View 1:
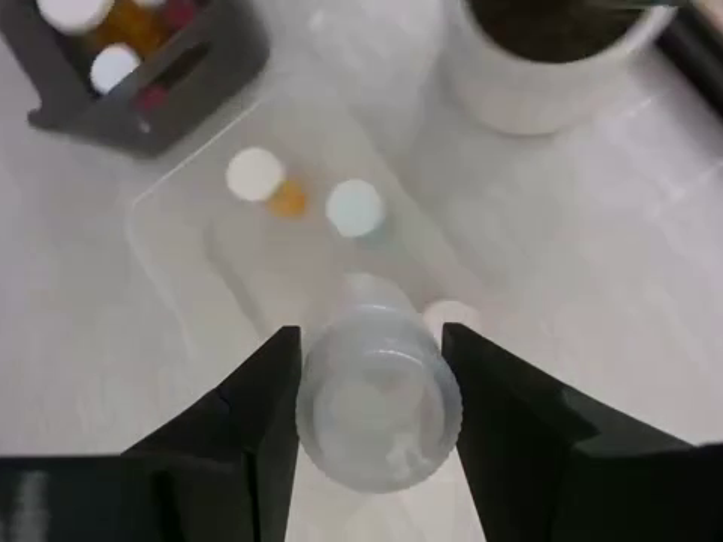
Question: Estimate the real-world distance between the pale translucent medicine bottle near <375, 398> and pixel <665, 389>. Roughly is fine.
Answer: 238mm

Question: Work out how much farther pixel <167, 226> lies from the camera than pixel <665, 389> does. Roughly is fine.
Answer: 57mm

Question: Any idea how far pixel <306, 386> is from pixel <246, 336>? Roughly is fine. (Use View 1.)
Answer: 226mm

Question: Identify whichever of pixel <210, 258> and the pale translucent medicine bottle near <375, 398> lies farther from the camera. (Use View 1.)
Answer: pixel <210, 258>

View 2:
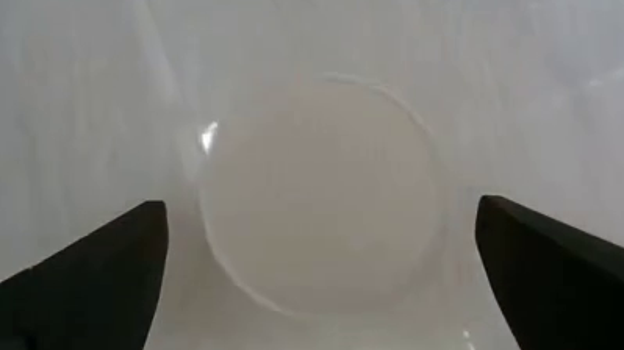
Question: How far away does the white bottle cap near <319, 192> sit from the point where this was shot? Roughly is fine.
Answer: 97mm

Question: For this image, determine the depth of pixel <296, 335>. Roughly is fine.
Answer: 155mm

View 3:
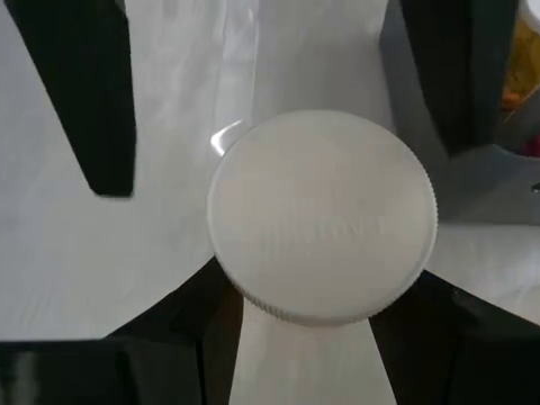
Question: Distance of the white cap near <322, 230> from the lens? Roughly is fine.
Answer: 69mm

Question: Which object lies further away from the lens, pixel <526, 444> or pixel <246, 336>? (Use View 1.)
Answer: pixel <246, 336>

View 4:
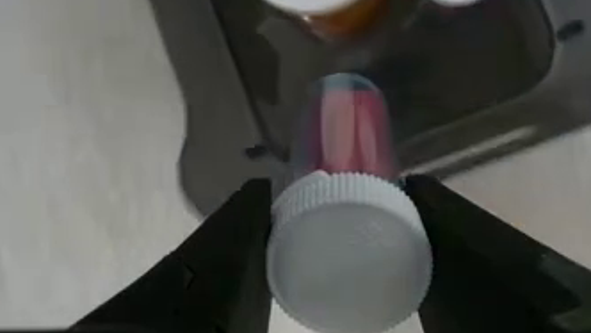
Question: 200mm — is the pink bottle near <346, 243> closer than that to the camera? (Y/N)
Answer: Y

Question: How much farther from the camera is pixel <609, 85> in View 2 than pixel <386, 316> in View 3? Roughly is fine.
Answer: 77mm

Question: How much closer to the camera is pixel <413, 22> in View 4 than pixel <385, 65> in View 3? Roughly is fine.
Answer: 46mm

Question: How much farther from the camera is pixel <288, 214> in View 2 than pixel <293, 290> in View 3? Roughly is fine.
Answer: 32mm

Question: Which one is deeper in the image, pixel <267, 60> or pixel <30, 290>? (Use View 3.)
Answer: pixel <267, 60>

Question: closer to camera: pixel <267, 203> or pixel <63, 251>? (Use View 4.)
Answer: pixel <267, 203>

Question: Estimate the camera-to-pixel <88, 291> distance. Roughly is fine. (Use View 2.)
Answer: 72mm

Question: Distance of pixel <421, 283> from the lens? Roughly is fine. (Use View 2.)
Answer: 156mm

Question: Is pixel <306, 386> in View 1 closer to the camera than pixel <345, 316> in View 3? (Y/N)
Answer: N

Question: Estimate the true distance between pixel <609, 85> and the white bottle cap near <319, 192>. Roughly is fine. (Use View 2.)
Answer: 117mm

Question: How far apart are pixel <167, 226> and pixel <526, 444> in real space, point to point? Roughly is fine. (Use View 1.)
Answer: 299mm

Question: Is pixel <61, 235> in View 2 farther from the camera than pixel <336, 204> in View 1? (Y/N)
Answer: N

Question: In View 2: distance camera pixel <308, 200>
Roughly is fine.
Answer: 97mm

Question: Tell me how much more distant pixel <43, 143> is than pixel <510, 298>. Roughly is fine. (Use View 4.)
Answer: 195mm

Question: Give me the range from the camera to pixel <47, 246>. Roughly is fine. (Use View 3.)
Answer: 206mm

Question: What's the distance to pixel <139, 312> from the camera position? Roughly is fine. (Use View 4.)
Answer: 63mm

